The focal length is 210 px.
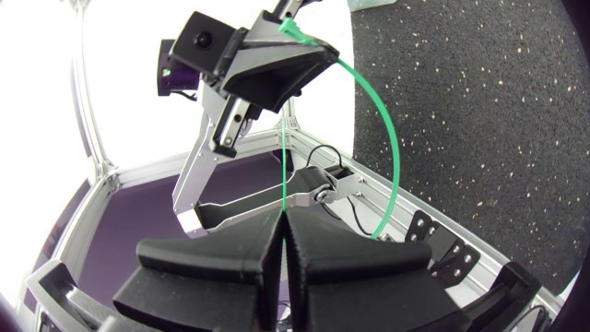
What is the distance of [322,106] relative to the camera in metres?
0.604

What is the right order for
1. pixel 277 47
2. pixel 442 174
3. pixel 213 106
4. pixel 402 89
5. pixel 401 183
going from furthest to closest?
pixel 401 183, pixel 402 89, pixel 442 174, pixel 213 106, pixel 277 47

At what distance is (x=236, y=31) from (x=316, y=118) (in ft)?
1.711

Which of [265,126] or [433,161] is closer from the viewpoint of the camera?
[433,161]

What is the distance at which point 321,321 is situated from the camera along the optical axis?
0.029 m

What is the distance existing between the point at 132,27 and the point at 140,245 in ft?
2.589

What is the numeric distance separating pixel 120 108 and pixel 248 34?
695 mm

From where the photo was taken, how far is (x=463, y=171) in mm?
239

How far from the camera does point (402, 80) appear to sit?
314 mm

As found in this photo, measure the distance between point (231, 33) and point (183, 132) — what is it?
0.617 metres

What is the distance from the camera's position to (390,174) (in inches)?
15.78

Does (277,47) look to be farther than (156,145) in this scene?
No

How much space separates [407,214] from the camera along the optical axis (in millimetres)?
346

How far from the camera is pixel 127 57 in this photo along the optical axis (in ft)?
1.633

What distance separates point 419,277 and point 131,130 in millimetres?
811

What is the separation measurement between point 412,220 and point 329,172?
0.745 feet

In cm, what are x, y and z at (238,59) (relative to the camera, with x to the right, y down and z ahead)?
(-3.2, -6.5, 12.9)

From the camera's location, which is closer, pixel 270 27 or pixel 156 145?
pixel 270 27

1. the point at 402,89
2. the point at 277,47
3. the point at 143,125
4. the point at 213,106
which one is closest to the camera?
the point at 277,47

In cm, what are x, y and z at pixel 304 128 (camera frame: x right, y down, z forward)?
(6.5, -9.6, 74.6)

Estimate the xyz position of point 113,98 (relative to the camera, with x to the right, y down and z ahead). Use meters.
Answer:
(-0.596, -0.198, 0.522)

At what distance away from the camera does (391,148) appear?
1.259ft

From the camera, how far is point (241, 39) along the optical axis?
148mm
